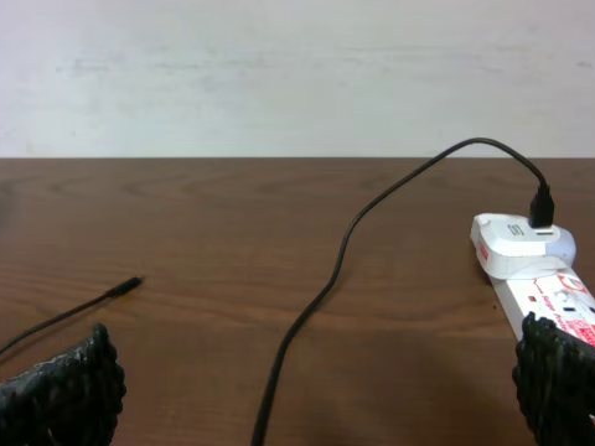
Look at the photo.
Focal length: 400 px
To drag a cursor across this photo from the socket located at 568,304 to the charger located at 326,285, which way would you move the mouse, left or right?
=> left
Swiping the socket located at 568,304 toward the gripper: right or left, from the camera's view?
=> left
